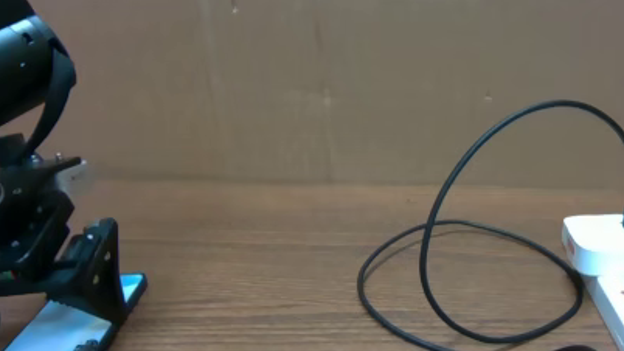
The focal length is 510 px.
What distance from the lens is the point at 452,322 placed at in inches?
14.27

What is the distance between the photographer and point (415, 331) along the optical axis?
0.37 m

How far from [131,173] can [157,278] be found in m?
0.30

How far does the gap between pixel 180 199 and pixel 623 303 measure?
1.662ft

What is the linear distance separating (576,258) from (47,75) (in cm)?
39.1

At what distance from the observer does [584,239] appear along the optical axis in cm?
36.8

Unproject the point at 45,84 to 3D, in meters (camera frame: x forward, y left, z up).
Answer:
(0.330, 0.159, 0.055)

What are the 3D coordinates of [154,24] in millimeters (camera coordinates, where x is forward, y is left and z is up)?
(652, 189, 184)

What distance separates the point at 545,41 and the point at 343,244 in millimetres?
306

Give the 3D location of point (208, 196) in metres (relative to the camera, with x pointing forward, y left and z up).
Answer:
(0.657, 0.127, -0.027)

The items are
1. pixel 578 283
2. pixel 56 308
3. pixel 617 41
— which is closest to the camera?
pixel 578 283

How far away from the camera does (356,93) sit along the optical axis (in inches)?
23.86

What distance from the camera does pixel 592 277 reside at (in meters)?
0.37

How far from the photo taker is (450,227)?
51.3 cm

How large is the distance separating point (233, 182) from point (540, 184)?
15.56 inches

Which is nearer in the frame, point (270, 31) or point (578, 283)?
point (578, 283)

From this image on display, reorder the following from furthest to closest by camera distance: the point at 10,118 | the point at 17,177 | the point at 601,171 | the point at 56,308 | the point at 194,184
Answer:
1. the point at 194,184
2. the point at 601,171
3. the point at 56,308
4. the point at 17,177
5. the point at 10,118

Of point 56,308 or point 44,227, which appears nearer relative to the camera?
point 44,227

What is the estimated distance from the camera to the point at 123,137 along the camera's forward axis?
2.397 ft

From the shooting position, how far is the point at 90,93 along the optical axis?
0.72 meters

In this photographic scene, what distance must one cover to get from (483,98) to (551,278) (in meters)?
0.23

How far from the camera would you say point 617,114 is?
523mm

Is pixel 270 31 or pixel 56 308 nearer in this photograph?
pixel 56 308
